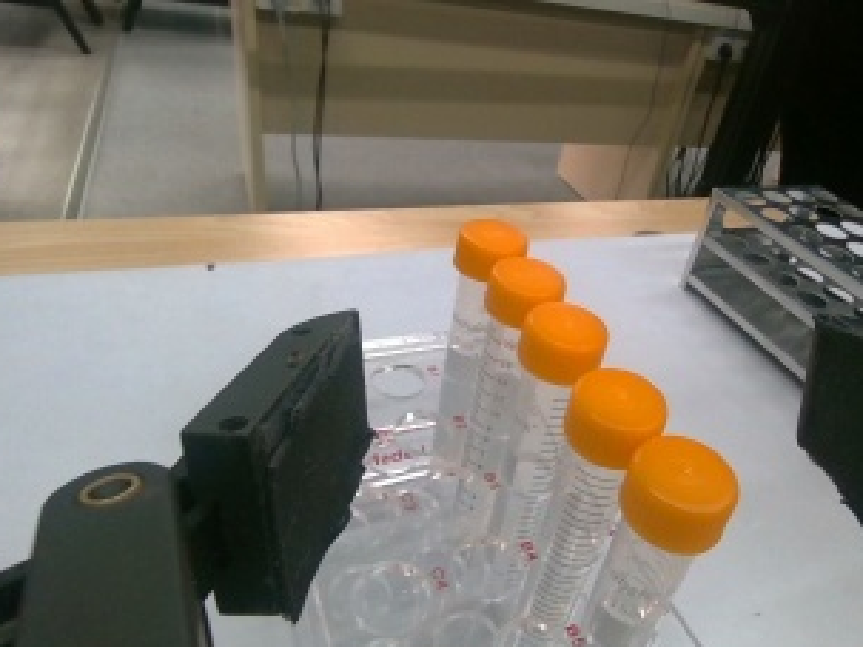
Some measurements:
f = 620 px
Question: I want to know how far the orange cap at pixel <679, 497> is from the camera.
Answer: Around 11.2cm.

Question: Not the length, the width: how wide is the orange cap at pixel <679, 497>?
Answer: Around 2.0cm.

